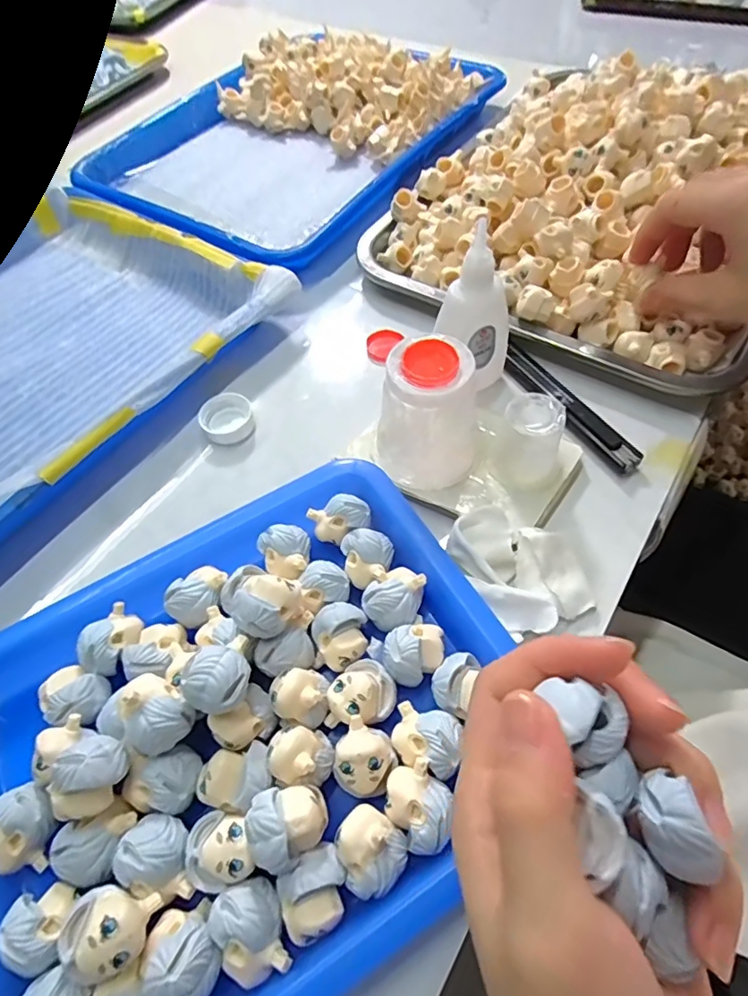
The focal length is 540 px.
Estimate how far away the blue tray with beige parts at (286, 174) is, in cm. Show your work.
Endpoints: (71, 182), (502, 75)
True size: about 38.7 cm
Size in pixels = sqrt((502 - 71)^2 + (182 - 75)^2) = 444 px
Distance = focal length * true size / size in pixels = 540 * 38.7 / 444 = 47.1 cm
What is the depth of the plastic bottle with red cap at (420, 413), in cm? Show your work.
Endpoints: (431, 334), (428, 492)
True size: about 7.8 cm
Size in pixels = sqrt((431 - 428)^2 + (492 - 334)^2) = 158 px
Distance = focal length * true size / size in pixels = 540 * 7.8 / 158 = 26.7 cm
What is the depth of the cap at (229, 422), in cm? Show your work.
Endpoints: (197, 419), (254, 419)
True size: about 3.4 cm
Size in pixels = 254 - 197 = 57 px
Distance = focal length * true size / size in pixels = 540 * 3.4 / 57 = 32.2 cm
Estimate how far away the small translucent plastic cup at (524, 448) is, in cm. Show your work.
Endpoints: (528, 392), (528, 491)
True size: about 4.9 cm
Size in pixels = 491 - 392 = 99 px
Distance = focal length * true size / size in pixels = 540 * 4.9 / 99 = 26.7 cm
